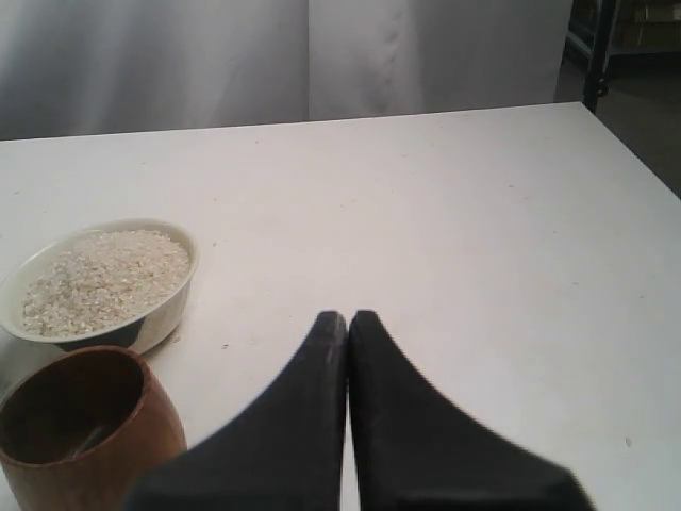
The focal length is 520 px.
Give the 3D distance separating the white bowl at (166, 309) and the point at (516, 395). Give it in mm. 220 mm
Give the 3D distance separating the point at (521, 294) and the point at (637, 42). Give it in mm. 2996 mm
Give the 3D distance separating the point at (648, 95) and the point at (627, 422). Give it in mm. 2878 mm
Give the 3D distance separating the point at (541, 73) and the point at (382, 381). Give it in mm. 870 mm
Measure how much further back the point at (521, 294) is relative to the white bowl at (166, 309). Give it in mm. 52 mm
